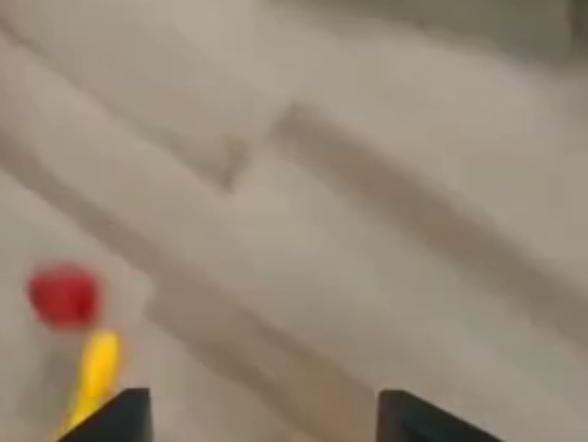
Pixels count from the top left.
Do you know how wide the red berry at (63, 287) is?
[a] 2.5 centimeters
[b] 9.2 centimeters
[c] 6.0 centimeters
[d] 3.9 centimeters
[a]
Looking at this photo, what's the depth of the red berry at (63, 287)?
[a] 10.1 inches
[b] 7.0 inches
[a]
